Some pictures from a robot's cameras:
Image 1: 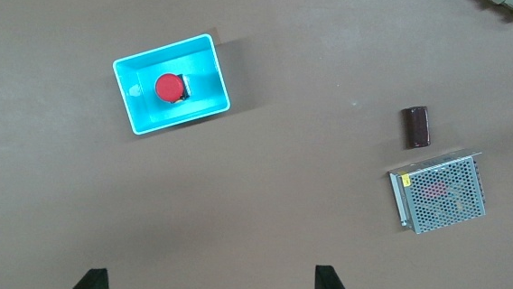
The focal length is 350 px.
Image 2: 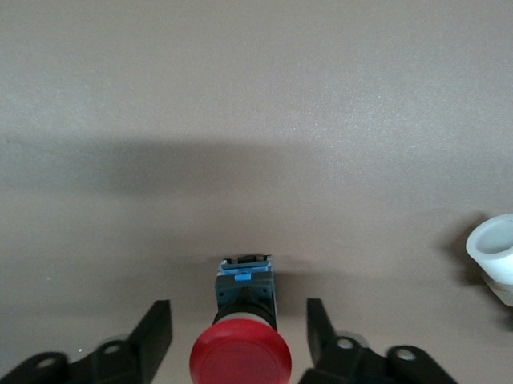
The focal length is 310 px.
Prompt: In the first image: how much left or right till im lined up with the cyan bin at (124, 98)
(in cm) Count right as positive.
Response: -14.6

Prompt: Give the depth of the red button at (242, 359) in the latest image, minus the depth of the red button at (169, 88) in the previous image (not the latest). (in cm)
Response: -36.4

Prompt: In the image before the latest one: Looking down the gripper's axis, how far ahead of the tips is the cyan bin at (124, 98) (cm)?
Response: 33.6

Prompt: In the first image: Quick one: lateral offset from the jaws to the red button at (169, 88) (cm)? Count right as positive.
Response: -8.1

